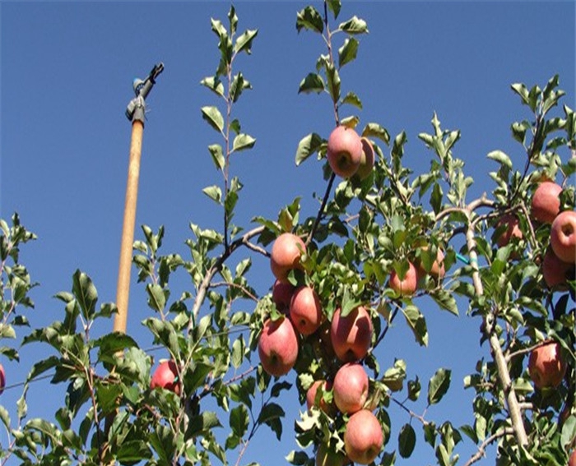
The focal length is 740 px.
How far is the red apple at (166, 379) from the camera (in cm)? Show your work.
Endpoints: (168, 359), (168, 390)
Physical size ≈ 11.5 cm
Size in pixels = 390 − 359 = 31 px
Distance from the camera = focal length × physical size / size in pixels = 740 × 11.5 / 31 = 274.5 cm
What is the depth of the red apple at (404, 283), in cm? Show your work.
Endpoints: (409, 262), (409, 295)
Physical size ≈ 12.8 cm
Size in pixels = 295 − 262 = 33 px
Distance from the camera = focal length × physical size / size in pixels = 740 × 12.8 / 33 = 287.0 cm
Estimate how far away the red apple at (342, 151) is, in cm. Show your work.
Endpoints: (344, 125), (344, 178)
Physical size ≈ 20.4 cm
Size in pixels = 178 − 125 = 53 px
Distance from the camera = focal length × physical size / size in pixels = 740 × 20.4 / 53 = 284.8 cm
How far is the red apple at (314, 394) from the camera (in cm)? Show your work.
Endpoints: (327, 381), (327, 414)
Physical size ≈ 12.3 cm
Size in pixels = 414 − 381 = 33 px
Distance from the camera = focal length × physical size / size in pixels = 740 × 12.3 / 33 = 275.8 cm
